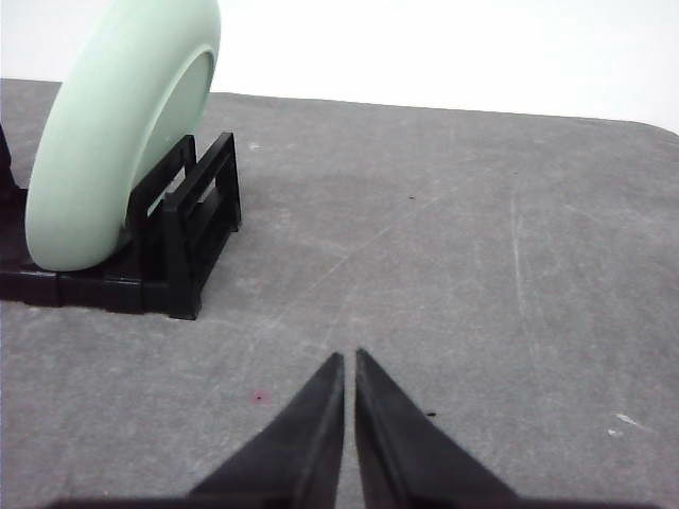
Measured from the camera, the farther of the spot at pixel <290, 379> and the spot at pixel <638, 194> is the spot at pixel <638, 194>.
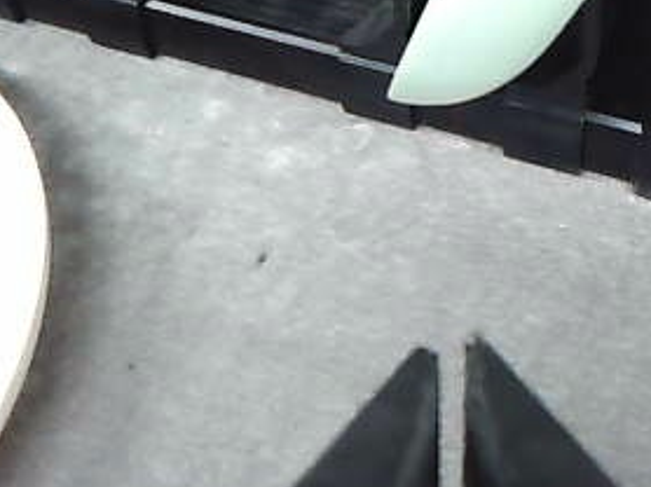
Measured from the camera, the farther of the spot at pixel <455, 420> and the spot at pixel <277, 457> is the spot at pixel <277, 457>.
